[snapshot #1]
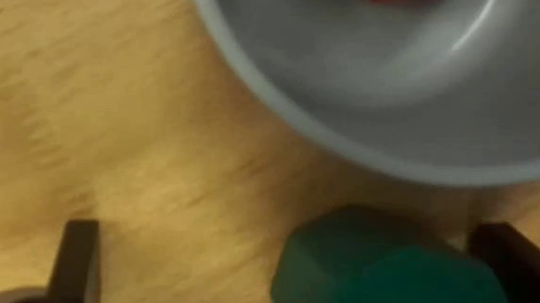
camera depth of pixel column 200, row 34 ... 154 millimeters
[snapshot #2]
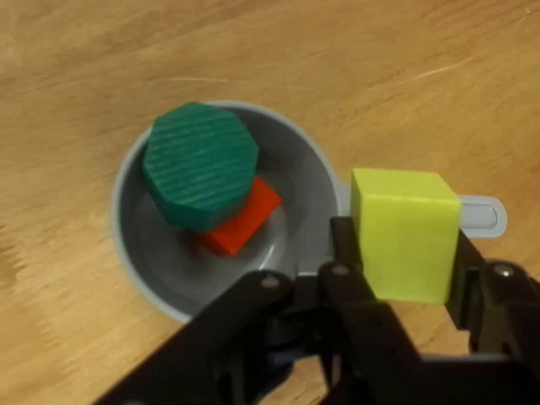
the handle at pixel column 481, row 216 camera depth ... 209 millimeters
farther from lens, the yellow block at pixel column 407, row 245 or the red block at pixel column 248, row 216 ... The red block
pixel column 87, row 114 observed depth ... 228 millimeters
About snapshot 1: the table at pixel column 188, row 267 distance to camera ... 159 millimeters
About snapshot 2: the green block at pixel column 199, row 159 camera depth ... 164 millimeters
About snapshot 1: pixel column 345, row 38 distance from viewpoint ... 158 millimeters
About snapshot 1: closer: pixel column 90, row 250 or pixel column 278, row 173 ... Pixel column 90, row 250
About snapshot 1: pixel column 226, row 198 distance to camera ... 159 millimeters
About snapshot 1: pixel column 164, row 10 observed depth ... 152 millimeters
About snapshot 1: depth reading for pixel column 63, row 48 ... 149 millimeters
